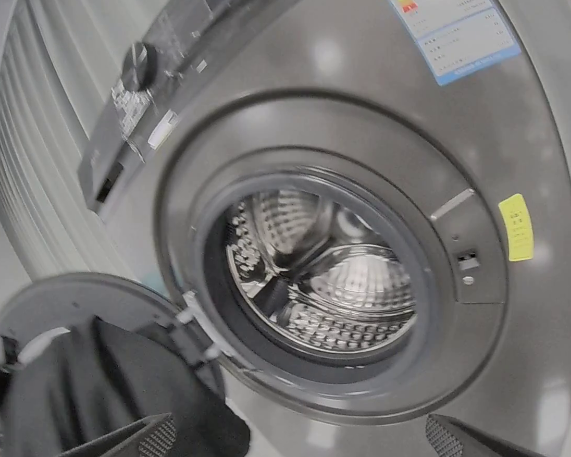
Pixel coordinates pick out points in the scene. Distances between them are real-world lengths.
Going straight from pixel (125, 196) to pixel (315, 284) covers 46.1 centimeters.
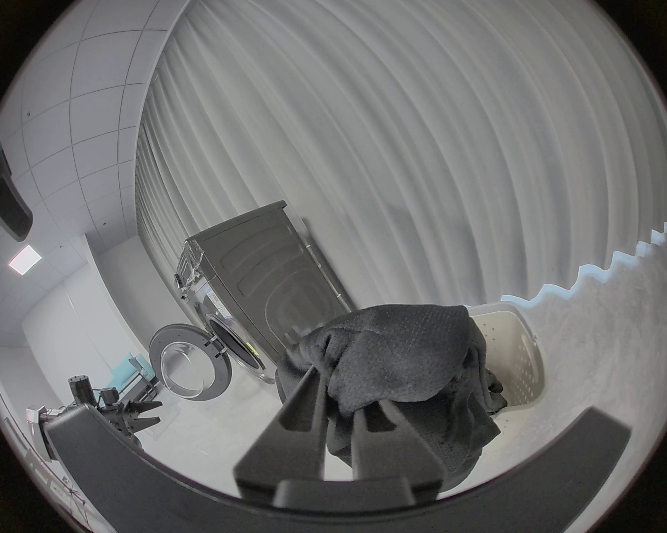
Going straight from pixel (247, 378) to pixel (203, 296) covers 107.8 centimeters.
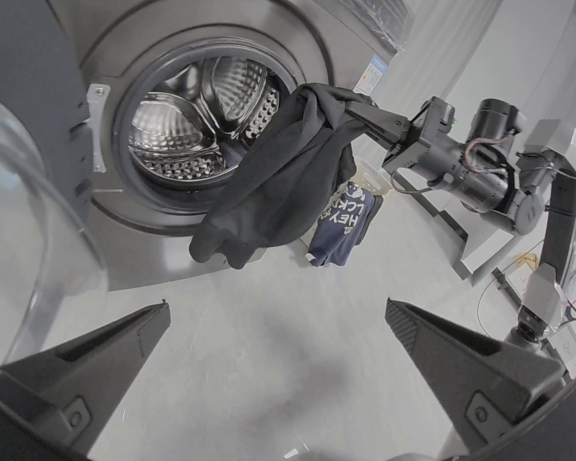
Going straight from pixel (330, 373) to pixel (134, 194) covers 71.9 centimeters.
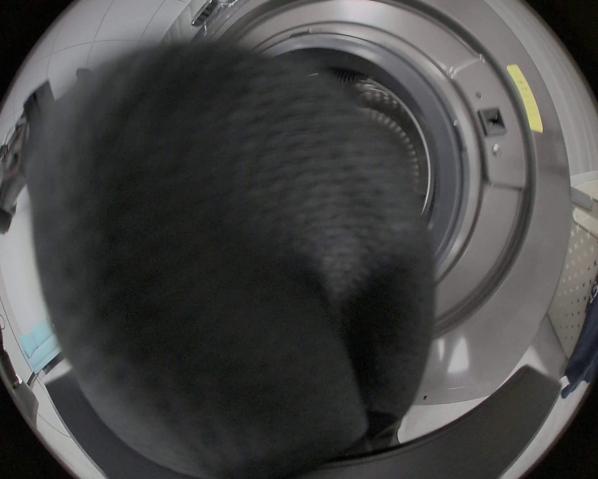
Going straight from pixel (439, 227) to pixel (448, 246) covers 2.0 centimeters.
